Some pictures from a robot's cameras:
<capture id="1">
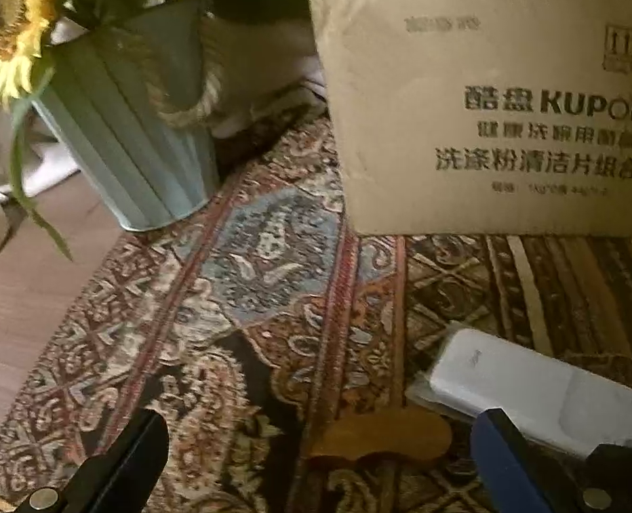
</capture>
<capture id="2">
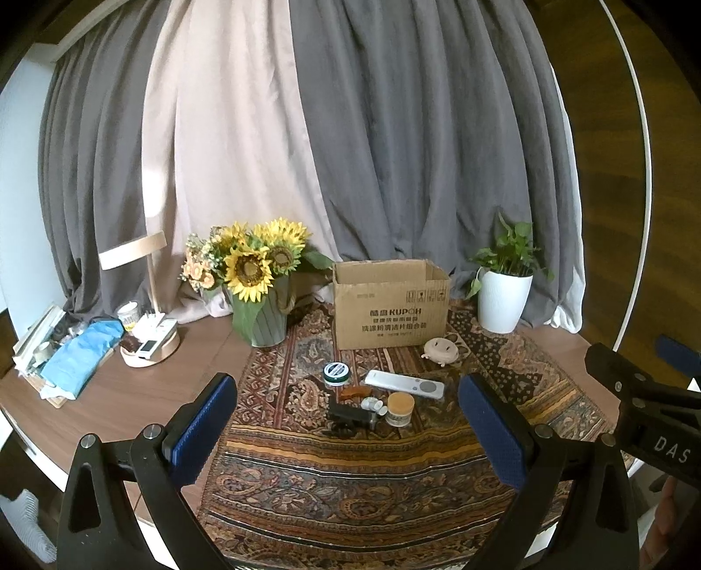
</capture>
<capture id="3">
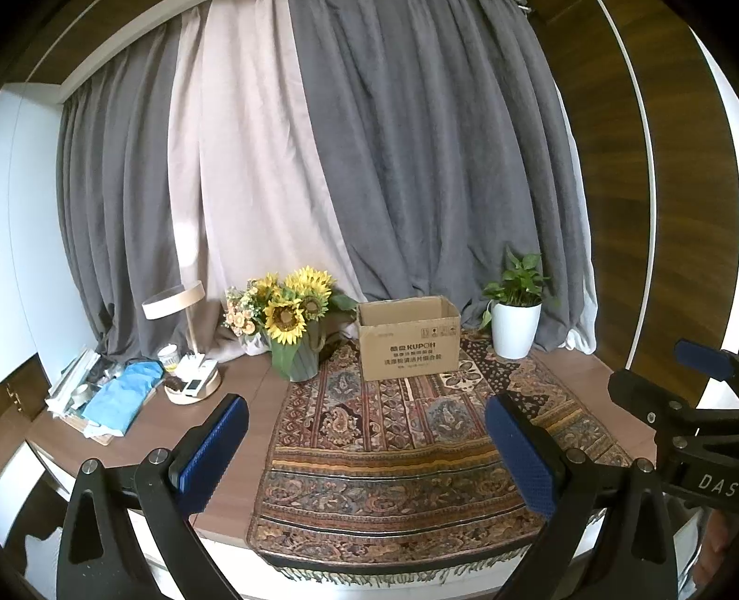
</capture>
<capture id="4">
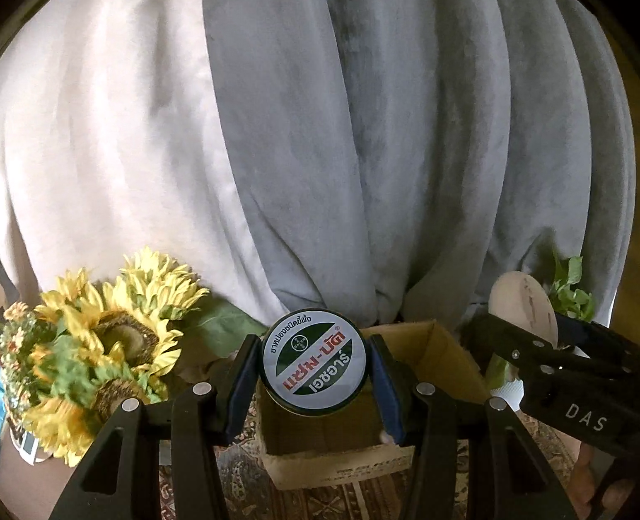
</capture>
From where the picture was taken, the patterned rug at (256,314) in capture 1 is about 22 cm away.
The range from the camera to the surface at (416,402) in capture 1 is 15 cm.
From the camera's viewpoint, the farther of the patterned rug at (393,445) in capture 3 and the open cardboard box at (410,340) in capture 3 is the open cardboard box.
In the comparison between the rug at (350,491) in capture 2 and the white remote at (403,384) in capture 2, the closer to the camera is the rug.
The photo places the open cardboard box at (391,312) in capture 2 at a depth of 52 cm.
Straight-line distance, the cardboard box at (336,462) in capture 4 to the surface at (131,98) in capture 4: 40 cm.
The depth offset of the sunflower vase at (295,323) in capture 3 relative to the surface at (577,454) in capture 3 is 51 cm.
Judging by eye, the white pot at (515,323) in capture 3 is 64 cm from the camera.
